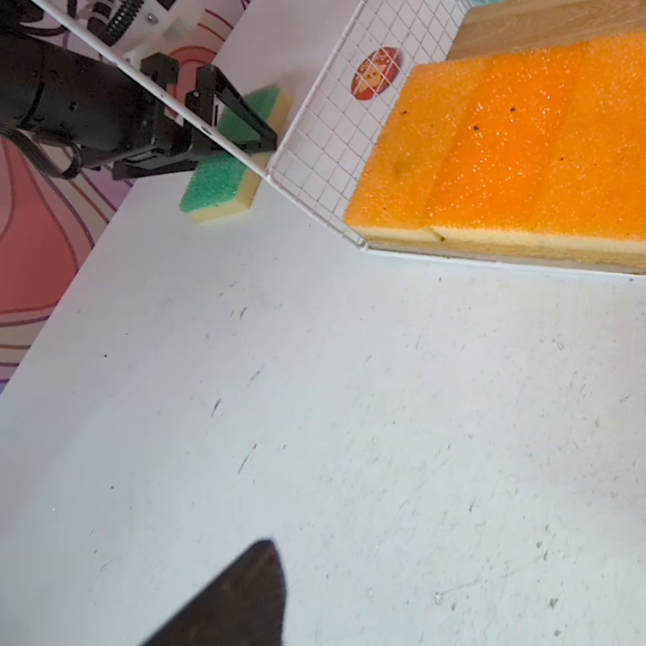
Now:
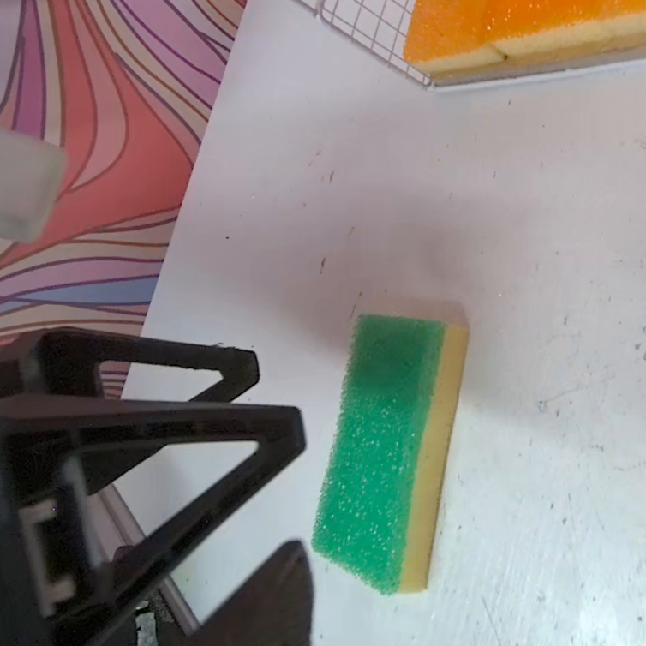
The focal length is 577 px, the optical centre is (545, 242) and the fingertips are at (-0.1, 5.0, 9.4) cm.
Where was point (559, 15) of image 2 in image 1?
[498, 220]
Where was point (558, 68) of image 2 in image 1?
[489, 259]
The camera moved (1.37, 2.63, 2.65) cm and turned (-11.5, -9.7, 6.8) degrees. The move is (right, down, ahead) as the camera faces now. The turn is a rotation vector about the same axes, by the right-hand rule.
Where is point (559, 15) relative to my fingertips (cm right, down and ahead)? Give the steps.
Match in image 1: (498, 220)
Lens distortion: small, but non-square pixels can throw off triangulation
Estimated depth ≈ 25.6 cm
Right of the camera ≈ 0.6 cm
Down from the camera ≈ -9.4 cm
Offset = (right, down, depth) − fingertips = (0.6, -9.4, 25.6) − (-0.1, 5.0, 9.4) = (0.7, -14.4, 16.2) cm
Is that point where the fingertips would close? no
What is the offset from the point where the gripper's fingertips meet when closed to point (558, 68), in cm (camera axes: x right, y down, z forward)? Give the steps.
Match in image 1: (489, 259)
Lens distortion: small, but non-square pixels can throw off triangulation
Estimated depth ≈ 28.5 cm
Right of the camera ≈ 0.6 cm
Down from the camera ≈ -8.0 cm
Offset = (right, down, depth) − fingertips = (0.6, -8.0, 28.5) − (-0.1, 5.0, 9.4) = (0.7, -13.0, 19.1) cm
Is that point where the fingertips would close? no
